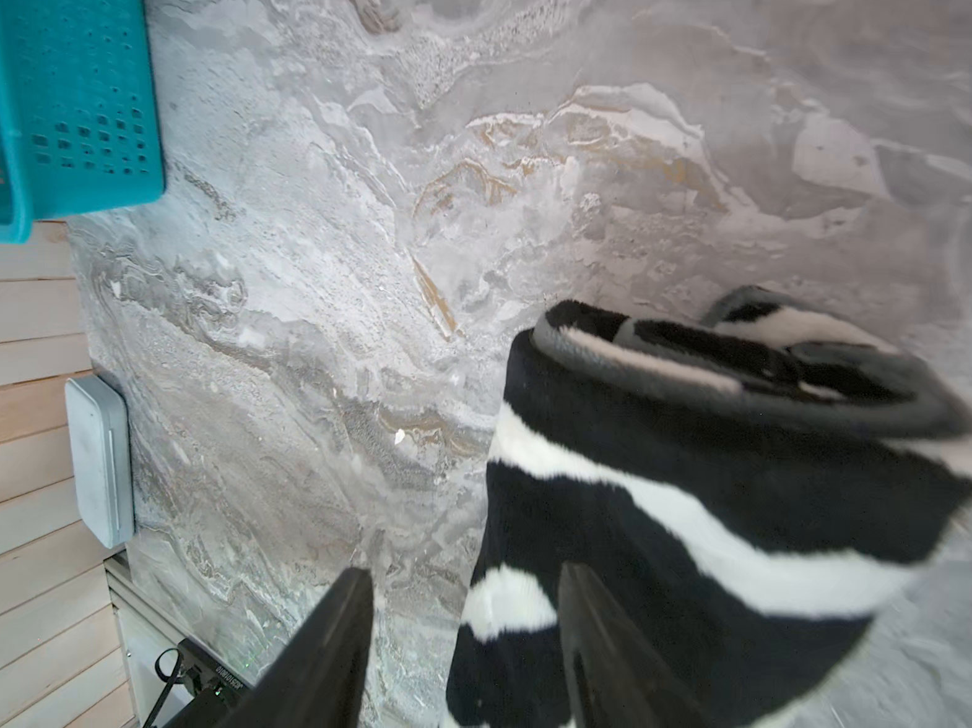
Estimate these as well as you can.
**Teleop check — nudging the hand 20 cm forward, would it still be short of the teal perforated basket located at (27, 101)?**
yes

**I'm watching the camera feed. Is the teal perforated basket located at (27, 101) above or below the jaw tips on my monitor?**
above

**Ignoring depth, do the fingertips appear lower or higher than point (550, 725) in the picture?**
higher

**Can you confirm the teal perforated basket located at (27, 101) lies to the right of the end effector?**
no

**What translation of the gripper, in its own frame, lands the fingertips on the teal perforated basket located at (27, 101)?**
left by 29.3 cm / up by 10.5 cm / forward by 24.3 cm

